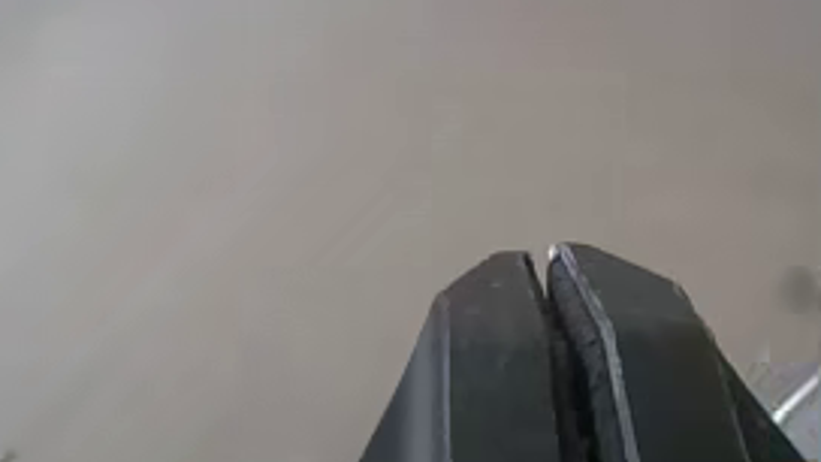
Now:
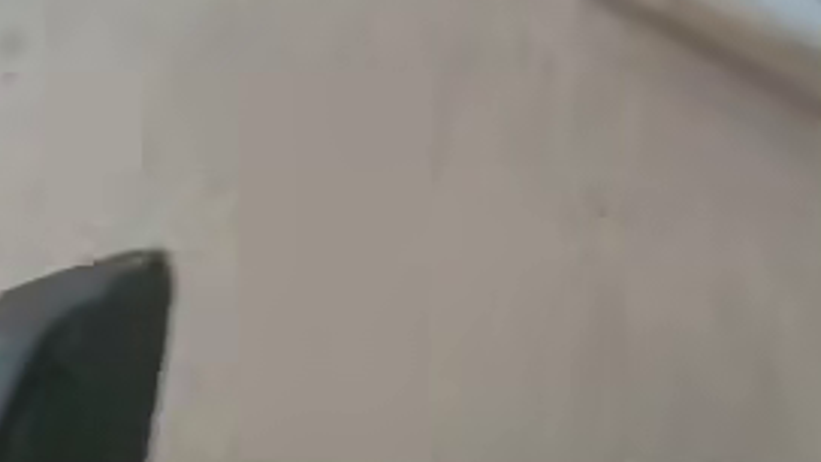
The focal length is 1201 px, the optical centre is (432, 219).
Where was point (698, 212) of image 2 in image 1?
out of view
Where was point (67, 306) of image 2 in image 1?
on the gripper
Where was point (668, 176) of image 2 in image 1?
out of view
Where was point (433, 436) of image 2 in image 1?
out of view
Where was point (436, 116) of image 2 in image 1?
out of view
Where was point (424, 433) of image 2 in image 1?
out of view
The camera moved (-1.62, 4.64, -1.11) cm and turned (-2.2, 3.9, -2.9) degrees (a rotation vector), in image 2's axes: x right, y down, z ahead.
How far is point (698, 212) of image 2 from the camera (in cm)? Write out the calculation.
In image 1: out of view, so can't triangulate
Estimated depth ≈ 14.1 cm
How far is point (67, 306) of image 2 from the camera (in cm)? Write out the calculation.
In image 1: it moves with the camera, so can't triangulate
Estimated depth ≈ 8.1 cm
